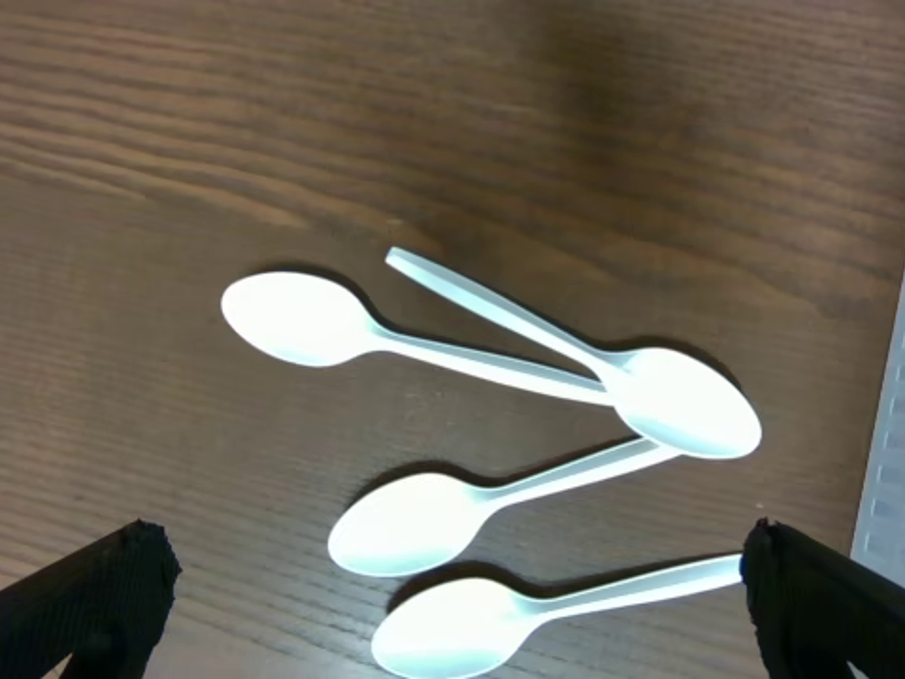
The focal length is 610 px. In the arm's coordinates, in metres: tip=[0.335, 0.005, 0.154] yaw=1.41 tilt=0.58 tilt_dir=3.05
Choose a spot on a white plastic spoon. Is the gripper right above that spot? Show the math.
White plastic spoon: at (453, 632)
Spot straight below the gripper: (464, 468)
Error right in the image ≈ -0.004 m
Error up in the image ≈ -0.065 m
Image right, in the arm's axes = (cos(yaw), sin(yaw)) = (cos(1.41), sin(1.41)) = (0.160, 0.987)
Image up, in the arm's axes = (-sin(yaw), cos(yaw)) = (-0.987, 0.160)
Move = error right × image right + error up × image up = -0.004 × (0.160, 0.987) + (-0.065) × (-0.987, 0.160) = (0.064, -0.014) m
New position = tip + move = (0.335, 0.005) + (0.064, -0.014) = (0.399, -0.009) m
Distance to move = √(0.064² + (-0.014)²) = 0.066 m
Lined up (within 0.02 m)? 0.066 ≥ 0.02, so no
